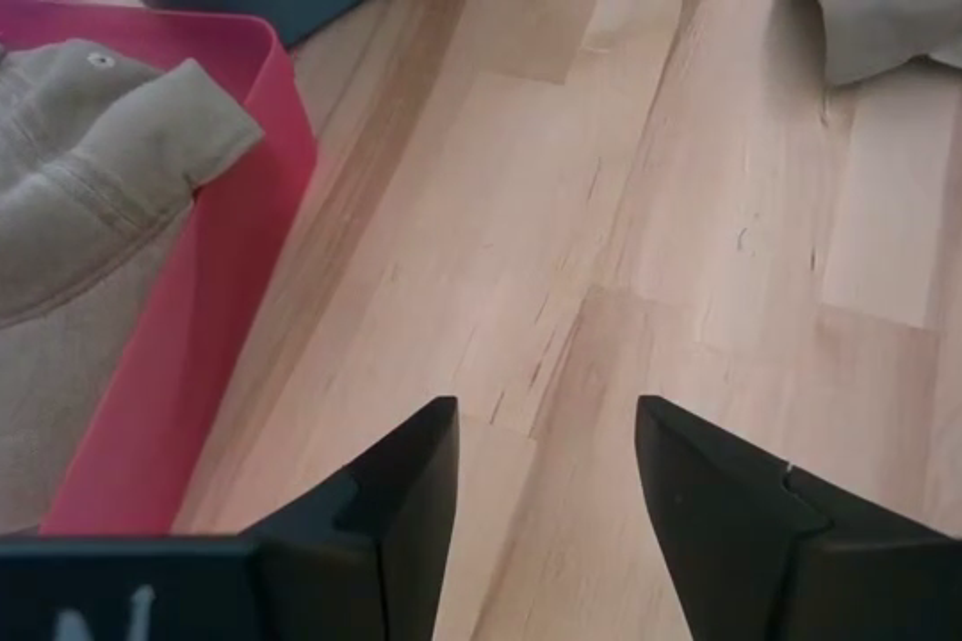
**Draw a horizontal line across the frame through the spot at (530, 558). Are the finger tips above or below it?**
In the frame, the finger tips are above the spot at (530, 558).

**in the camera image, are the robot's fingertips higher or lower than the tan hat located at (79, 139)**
In the camera image, the robot's fingertips appear lower than the tan hat located at (79, 139).

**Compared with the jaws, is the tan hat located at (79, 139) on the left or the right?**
The tan hat located at (79, 139)? left.

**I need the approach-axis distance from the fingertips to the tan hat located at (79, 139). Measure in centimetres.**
10.2 centimetres.

